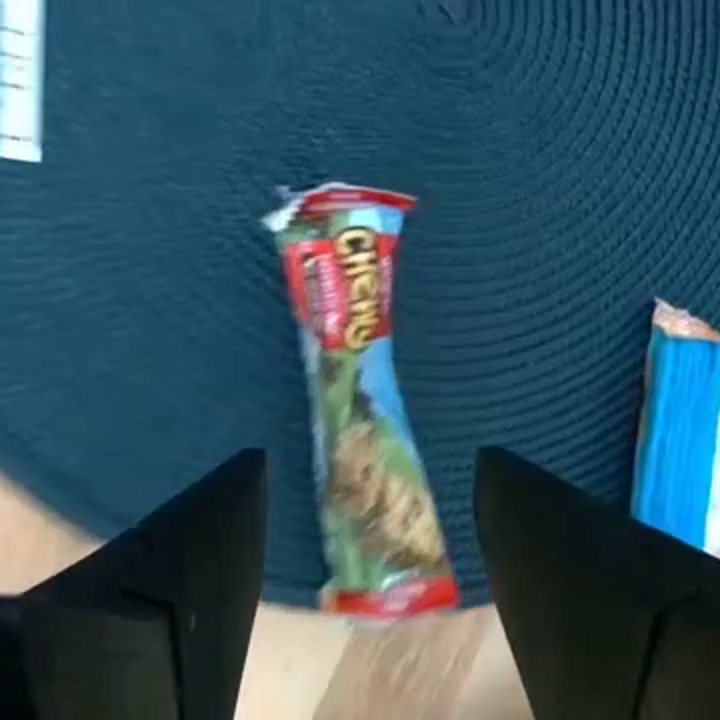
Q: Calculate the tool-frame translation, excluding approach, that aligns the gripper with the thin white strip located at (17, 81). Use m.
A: left by 0.093 m, up by 0.069 m
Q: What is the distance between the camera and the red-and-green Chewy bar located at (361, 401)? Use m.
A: 0.191 m
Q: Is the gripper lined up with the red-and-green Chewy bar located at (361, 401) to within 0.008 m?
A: no
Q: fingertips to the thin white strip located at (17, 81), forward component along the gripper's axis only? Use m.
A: 0.097 m
